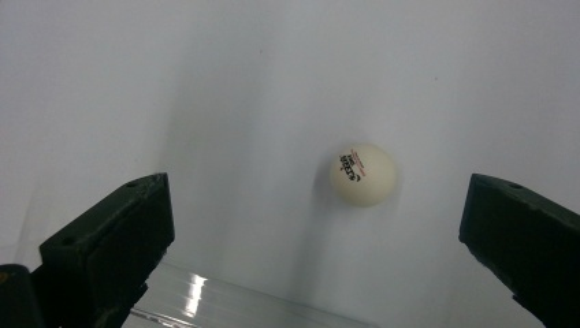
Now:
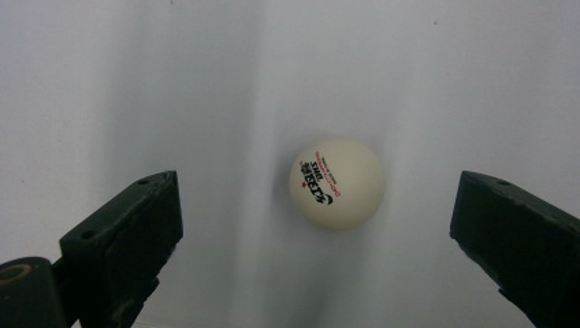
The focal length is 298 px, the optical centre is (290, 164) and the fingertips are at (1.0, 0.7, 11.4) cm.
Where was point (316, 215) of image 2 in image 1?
[347, 188]
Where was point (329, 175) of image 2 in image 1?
[359, 162]
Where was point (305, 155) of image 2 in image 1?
[343, 151]
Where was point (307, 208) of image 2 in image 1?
[341, 184]
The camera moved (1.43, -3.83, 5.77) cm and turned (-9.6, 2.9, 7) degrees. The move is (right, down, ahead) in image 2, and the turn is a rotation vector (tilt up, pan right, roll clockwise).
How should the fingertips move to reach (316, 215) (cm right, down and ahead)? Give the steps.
Match in image 1: (347, 188)
Lens distortion: small
With the camera's turn undone = (347, 188) rotated by (9.6, -2.9, -7) degrees = (331, 132)
Disparity in y = 132 − 215 = -83 px
Pixels from centre = 132 − 164 = -32 px
Depth = (focal length × move down − pixels from centre × move ahead) ÷ disparity = (298 × (-3.83) − (-32) × 5.77) ÷ (-83) = (-1141.34 − (-184.64)) ÷ (-83) = -956.7 ÷ (-83) = 11.5 cm
Right of the camera = (x − centre x) × depth ÷ focal length = (316 − 290) × 11.5 ÷ 298 = 1.0 cm
Down from the camera = (y − centre y) × depth ÷ focal length = (215 − 164) × 11.5 ÷ 298 = 2.0 cm
Offset = (right, down, depth) − fingertips = (1.0, 2.0, 11.5) − (1.0, 0.7, 11.4) = (0.0, 1.3, 0.1) cm
Would closing now pinch that exact spot? maybe
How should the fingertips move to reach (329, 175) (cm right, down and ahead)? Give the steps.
Match in image 1: (359, 162)
Lens distortion: small
With the camera's turn undone = (359, 162) rotated by (9.6, -2.9, -7) degrees = (341, 104)
Disparity in y = 104 − 175 = -71 px
Pixels from centre = 104 − 164 = -60 px
Depth = (focal length × move down − pixels from centre × move ahead) ÷ disparity = (298 × (-3.83) − (-60) × 5.77) ÷ (-71) = (-1141.34 − (-346.2)) ÷ (-71) = -795.14 ÷ (-71) = 11.2 cm
Right of the camera = (x − centre x) × depth ÷ focal length = (329 − 290) × 11.2 ÷ 298 = 1.5 cm
Down from the camera = (y − centre y) × depth ÷ focal length = (175 − 164) × 11.2 ÷ 298 = 0.4 cm
Offset = (right, down, depth) − fingertips = (1.5, 0.4, 11.2) − (1.0, 0.7, 11.4) = (0.5, -0.3, -0.2) cm
Would closing now pinch that exact spot? yes
